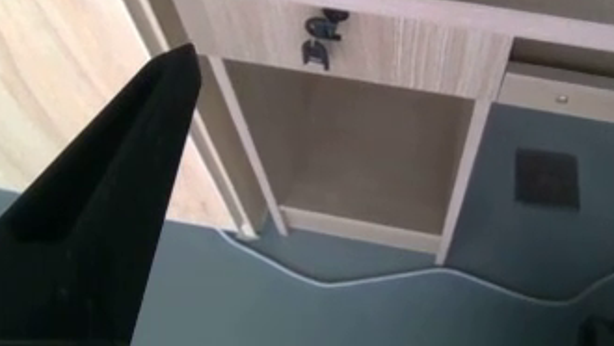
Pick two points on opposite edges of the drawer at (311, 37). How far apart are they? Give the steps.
Actual size ~ 28.9 cm
Opposite edges: (180, 17), (504, 68)
Size in the image = sqrt((504 - 180)**2 + (68 - 17)**2) = 328 px
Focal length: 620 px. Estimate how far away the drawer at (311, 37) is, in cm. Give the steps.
Distance = focal length * actual size / size in the image = 620 * 28.9 / 328 = 54.6 cm
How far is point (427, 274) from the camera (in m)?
1.058
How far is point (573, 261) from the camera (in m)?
1.071
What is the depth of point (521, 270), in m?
1.063
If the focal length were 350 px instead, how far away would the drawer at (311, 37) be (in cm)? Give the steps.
Distance = focal length * actual size / size in the image = 350 * 28.9 / 328 = 30.8 cm
